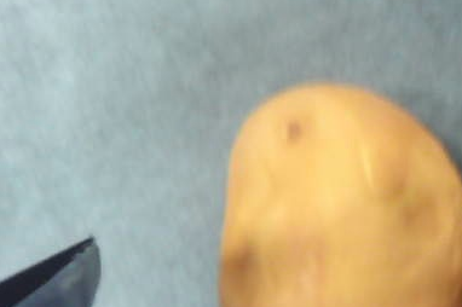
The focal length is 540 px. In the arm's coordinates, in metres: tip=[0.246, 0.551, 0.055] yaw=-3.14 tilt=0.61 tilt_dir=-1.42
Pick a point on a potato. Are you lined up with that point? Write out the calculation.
Potato: at (344, 266)
Going straight down, the gripper lands at: (295, 252)
Error right in the image ≈ 0.012 m
Error up in the image ≈ -0.004 m
Image right, in the arm's axes = (cos(yaw), sin(yaw)) = (cos(-3.14), sin(-3.14)) = (-1.000, -0.002)
Image up, in the arm's axes = (-sin(yaw), cos(yaw)) = (0.002, -1.000)
Move = error right · image right + error up · image up = 0.012 · (-1.000, -0.002) + (-0.004) · (0.002, -1.000) = (-0.012, 0.004) m
Goal = tip + move = (0.246, 0.551) + (-0.012, 0.004) = (0.234, 0.555) m
Distance to move = √((-0.012)² + 0.004²) = 0.013 m
Lined up (within 0.02 m)? 0.013 < 0.02, so yes
